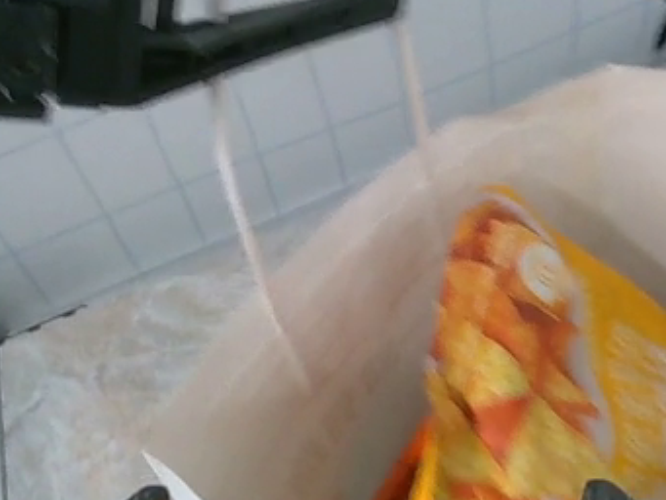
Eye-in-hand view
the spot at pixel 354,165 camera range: 69.5 centimeters.
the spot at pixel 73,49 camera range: 13.6 centimeters.
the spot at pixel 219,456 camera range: 22.0 centimeters.
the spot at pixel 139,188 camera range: 63.1 centimeters.
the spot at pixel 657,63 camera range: 68.0 centimeters.
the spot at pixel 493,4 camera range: 63.6 centimeters.
